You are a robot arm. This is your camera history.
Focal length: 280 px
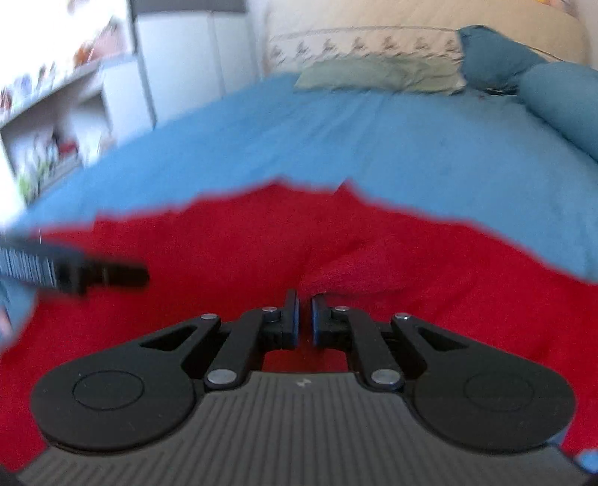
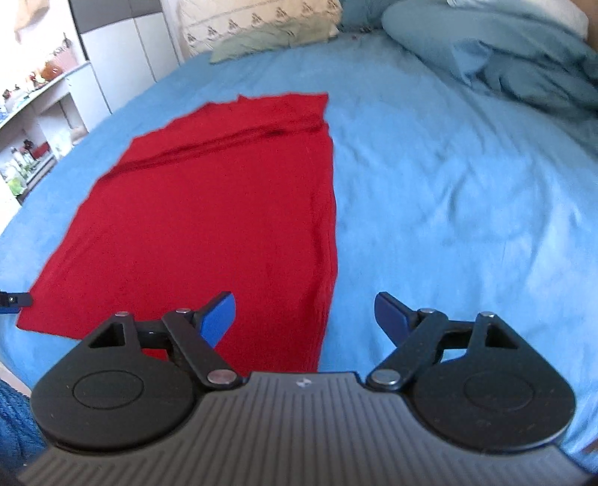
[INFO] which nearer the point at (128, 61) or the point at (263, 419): the point at (263, 419)
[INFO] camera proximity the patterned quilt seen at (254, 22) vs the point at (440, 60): the point at (440, 60)
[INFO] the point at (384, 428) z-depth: 0.044m
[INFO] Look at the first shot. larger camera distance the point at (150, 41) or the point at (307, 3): the point at (307, 3)
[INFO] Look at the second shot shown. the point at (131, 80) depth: 1.232m
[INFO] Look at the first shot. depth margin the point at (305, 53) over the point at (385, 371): 1.050m
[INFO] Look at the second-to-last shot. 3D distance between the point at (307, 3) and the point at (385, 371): 1.511m
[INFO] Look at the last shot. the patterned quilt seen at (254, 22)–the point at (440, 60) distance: 1.279m
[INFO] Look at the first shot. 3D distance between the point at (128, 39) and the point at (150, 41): 0.127m
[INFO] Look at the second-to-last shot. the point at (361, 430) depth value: 0.043m
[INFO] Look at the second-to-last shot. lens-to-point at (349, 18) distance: 0.975m
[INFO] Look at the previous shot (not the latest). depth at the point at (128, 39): 0.691m
